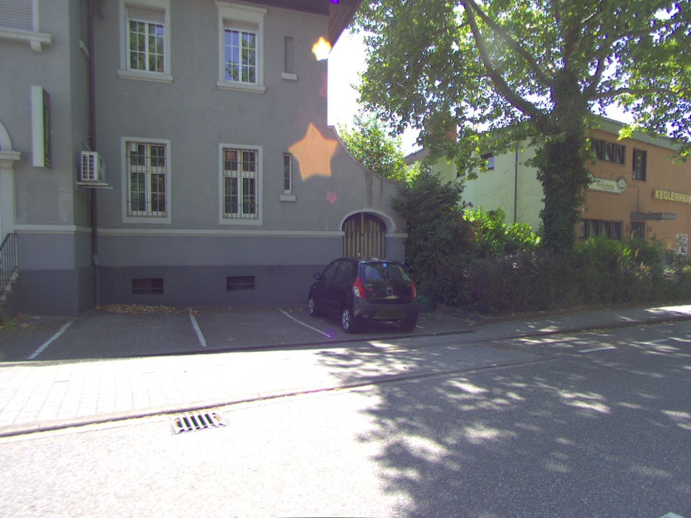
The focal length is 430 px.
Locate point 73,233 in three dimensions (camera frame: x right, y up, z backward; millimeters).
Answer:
(-6290, 570, -9588)

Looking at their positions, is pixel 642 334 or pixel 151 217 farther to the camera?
pixel 151 217

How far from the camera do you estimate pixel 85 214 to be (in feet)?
35.2

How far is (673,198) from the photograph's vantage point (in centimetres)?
2408

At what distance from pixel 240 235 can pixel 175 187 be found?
2134mm

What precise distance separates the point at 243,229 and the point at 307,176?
2.47 m

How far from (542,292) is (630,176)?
13.6 meters

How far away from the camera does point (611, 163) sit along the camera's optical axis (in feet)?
66.9

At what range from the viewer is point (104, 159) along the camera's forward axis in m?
10.9

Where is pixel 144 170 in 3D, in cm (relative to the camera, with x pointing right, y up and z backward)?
(-549, 232, -1141)

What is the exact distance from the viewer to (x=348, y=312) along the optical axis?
28.4 ft

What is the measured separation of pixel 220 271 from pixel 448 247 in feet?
23.4

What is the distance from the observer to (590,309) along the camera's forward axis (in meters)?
12.1

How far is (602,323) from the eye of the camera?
10508mm

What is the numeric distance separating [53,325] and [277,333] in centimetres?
452

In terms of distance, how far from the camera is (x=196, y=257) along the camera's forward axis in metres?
11.7

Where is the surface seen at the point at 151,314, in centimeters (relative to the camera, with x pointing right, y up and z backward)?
(-460, -125, -989)

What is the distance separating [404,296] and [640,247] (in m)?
15.9

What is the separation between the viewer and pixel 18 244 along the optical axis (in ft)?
29.8

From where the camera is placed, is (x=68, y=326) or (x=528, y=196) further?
(x=528, y=196)

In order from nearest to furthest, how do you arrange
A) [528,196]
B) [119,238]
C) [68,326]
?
[68,326], [119,238], [528,196]

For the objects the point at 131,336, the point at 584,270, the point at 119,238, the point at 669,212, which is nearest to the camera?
the point at 131,336

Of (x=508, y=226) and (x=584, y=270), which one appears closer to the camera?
(x=584, y=270)
